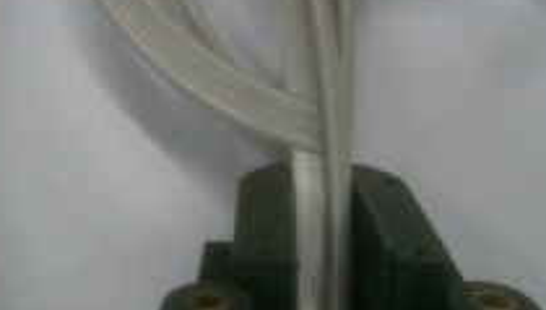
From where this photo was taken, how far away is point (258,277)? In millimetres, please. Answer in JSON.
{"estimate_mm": 70}
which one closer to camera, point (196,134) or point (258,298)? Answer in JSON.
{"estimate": "point (258,298)"}
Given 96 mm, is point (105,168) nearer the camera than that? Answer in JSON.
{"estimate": false}
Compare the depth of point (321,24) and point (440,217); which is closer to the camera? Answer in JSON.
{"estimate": "point (321,24)"}
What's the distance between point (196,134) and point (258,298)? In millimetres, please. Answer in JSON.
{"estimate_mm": 61}
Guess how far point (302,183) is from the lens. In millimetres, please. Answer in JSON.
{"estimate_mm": 87}
